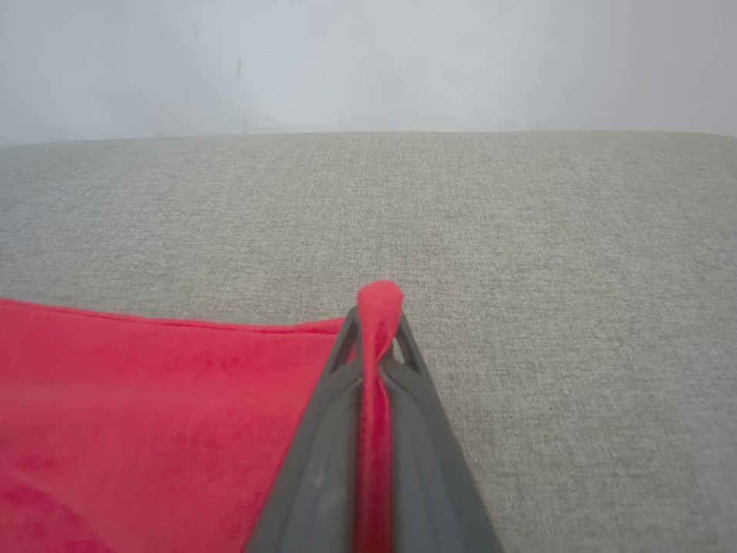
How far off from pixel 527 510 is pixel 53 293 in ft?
0.662

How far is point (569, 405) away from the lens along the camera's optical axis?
0.115m

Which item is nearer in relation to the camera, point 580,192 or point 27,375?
point 27,375

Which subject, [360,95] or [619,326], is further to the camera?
[360,95]

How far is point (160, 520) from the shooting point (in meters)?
0.097

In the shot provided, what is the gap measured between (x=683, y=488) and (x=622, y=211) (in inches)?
5.49

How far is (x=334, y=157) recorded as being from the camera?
0.244 m

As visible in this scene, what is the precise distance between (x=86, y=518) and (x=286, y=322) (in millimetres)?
81

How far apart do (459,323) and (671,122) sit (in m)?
0.445

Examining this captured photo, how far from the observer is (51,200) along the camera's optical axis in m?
0.227

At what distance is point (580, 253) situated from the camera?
165 millimetres

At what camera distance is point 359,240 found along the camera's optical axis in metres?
0.177

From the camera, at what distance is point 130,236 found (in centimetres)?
19.2

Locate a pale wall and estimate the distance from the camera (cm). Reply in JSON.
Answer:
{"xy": [388, 61], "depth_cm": 39.4}

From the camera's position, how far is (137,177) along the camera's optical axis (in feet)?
0.790

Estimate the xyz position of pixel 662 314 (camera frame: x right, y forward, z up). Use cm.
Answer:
(11.6, 13.8, -1.5)

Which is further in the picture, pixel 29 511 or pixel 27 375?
pixel 27 375

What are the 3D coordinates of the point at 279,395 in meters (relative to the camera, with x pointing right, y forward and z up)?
(-0.028, 0.116, -0.037)
